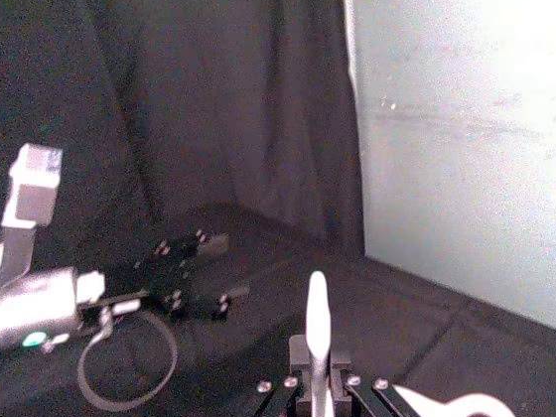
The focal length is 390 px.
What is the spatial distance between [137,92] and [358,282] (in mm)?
552

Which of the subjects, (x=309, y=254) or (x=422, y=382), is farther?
(x=309, y=254)

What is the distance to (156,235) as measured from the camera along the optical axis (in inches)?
31.71

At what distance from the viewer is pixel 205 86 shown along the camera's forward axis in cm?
81.4

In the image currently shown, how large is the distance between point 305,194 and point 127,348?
0.577 m

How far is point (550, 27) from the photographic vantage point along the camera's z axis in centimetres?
57.1

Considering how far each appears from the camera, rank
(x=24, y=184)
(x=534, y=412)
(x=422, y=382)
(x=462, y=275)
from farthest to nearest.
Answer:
(x=462, y=275) → (x=422, y=382) → (x=534, y=412) → (x=24, y=184)

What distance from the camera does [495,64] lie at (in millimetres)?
646

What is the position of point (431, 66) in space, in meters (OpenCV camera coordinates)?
(0.296, -0.275, 0.735)

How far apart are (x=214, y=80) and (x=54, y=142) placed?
328 millimetres

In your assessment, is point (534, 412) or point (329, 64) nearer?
point (534, 412)

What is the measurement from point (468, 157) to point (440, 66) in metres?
0.182

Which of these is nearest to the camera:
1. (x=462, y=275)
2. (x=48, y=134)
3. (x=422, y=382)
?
(x=422, y=382)

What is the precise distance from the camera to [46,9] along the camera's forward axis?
0.650 meters

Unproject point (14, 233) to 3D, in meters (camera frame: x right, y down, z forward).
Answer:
(-0.182, 0.017, 0.275)

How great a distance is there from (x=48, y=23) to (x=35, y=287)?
53.0 centimetres

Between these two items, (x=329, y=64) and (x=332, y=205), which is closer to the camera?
(x=329, y=64)

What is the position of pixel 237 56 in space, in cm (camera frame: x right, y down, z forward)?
(-8.4, -32.0, 81.5)

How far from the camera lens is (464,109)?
715mm

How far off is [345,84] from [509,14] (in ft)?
1.122

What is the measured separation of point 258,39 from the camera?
815 millimetres

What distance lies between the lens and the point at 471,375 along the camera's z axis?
37.7cm

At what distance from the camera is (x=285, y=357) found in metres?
0.435
